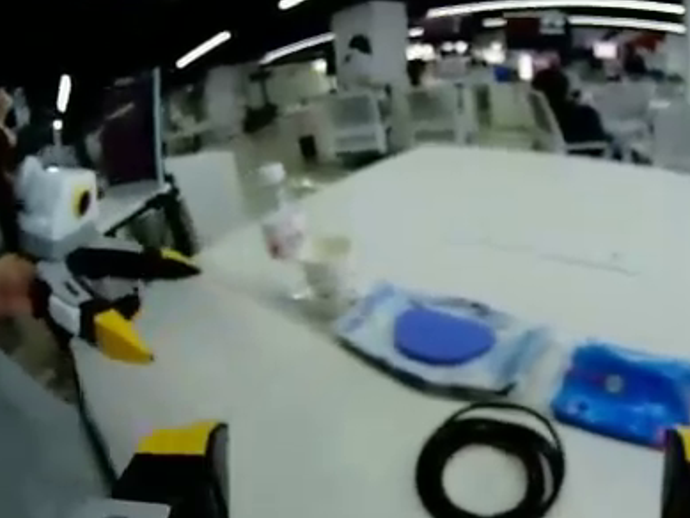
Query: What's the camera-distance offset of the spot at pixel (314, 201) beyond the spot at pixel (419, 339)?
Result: 0.524 m
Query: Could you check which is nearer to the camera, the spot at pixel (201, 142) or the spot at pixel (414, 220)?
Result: the spot at pixel (414, 220)
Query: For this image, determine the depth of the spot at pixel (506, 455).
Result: 0.242 m
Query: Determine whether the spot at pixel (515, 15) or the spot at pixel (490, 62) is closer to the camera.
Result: the spot at pixel (515, 15)
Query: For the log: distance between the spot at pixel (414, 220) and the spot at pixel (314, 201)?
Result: 0.304 m
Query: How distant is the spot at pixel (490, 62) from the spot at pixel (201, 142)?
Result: 4.333 m
